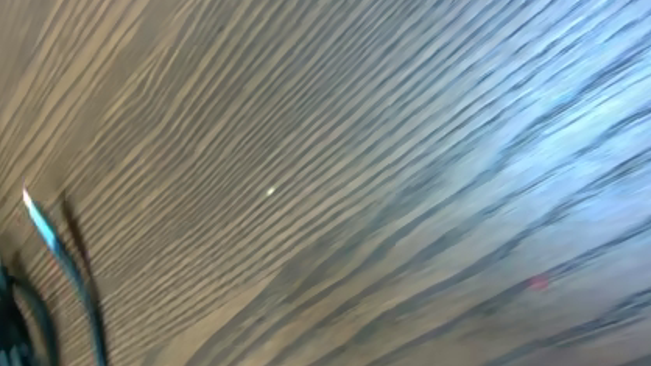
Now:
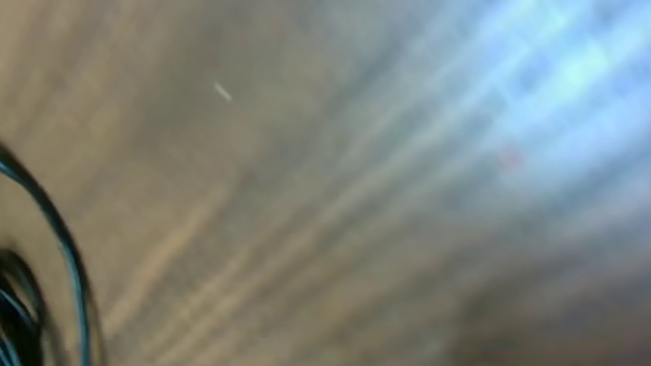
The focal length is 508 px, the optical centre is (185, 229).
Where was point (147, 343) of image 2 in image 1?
out of view
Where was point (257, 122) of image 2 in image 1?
[302, 221]
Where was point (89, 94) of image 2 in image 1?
[138, 174]
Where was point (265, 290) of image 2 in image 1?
out of view
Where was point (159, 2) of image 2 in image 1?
[214, 104]
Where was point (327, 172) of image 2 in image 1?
[367, 273]
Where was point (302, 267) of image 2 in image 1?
[339, 357]
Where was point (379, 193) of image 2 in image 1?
[415, 298]
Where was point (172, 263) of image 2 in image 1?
[208, 339]
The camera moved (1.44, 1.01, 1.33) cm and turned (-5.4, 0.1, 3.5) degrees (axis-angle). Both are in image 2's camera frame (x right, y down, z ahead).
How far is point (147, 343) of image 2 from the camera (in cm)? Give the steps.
In image 1: out of view, so can't triangulate
Depth by eye ≈ 19.1 cm
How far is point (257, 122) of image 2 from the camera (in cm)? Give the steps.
In image 1: (302, 221)
Lens distortion: small
Without the rotation = (302, 221) rotated by (5.4, -0.1, -3.5) degrees = (300, 166)
Shift in y = 166 - 122 = 44 px
Pixels from centre = 166 - 229 = -63 px
Depth = (focal length · move down - pixels from centre · move ahead) / shift = (508 · 1.01 - (-63) · 1.33) / 44 = (513.08 - (-83.79)) / 44 = 596.87 / 44 = 13.6 cm
